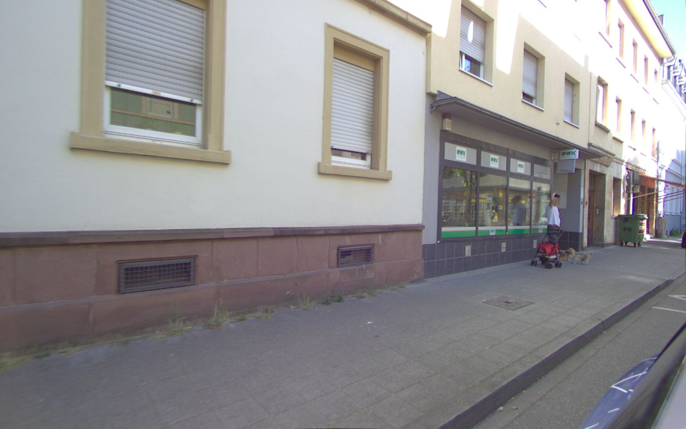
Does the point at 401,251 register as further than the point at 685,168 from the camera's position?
No

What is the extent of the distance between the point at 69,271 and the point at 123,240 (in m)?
0.50

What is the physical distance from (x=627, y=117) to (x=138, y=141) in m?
19.8

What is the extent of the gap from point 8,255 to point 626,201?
20.5 meters

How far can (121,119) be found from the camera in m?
4.15

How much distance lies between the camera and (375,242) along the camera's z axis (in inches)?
230

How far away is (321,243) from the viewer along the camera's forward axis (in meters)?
5.13

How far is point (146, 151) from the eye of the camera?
3661mm

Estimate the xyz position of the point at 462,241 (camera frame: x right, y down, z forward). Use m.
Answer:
(2.66, 0.64, 7.60)

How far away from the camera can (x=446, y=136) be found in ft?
23.8

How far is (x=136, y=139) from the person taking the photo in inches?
152

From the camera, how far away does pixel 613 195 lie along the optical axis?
48.3 feet

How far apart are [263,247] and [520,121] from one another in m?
7.54

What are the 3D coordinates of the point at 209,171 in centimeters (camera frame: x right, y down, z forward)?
(-152, -44, 417)

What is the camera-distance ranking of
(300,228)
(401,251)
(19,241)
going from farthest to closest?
(401,251) > (300,228) > (19,241)

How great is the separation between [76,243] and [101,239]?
0.20 m

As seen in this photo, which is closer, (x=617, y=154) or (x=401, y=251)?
(x=401, y=251)

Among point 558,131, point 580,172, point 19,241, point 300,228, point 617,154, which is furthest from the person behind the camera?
point 617,154

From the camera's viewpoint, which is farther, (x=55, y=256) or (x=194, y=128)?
(x=194, y=128)

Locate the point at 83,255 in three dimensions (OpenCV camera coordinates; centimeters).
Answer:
(-240, 40, 335)

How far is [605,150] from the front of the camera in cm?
1335

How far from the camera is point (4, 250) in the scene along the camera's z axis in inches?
119

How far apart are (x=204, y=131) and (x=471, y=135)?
5.78m
